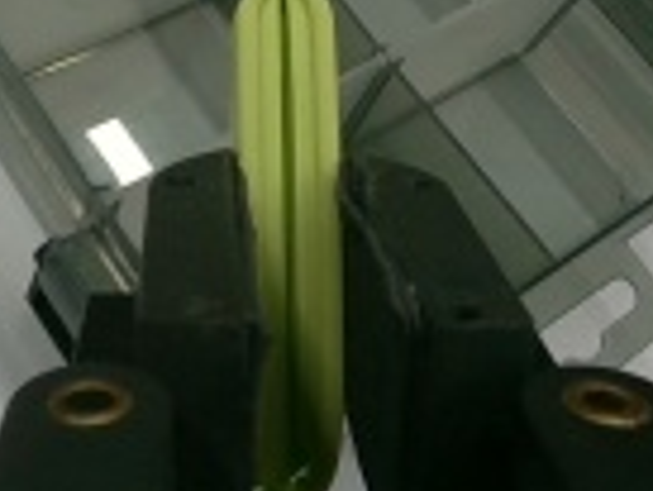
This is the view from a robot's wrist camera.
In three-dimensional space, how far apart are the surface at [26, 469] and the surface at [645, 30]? Approx. 0.196m
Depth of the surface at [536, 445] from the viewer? Approx. 0.071m
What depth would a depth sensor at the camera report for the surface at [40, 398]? Approx. 0.070m
